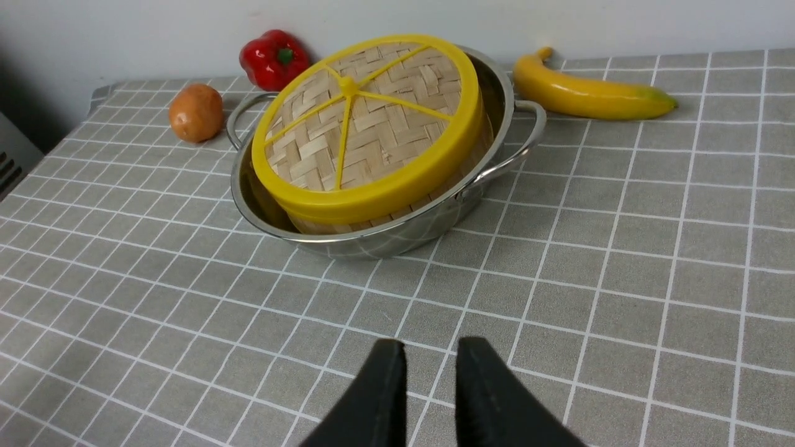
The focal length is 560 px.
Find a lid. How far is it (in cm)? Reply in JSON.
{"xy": [368, 129], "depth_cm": 50.5}
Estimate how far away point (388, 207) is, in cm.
47.3
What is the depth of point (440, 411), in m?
0.410
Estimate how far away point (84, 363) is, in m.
0.572
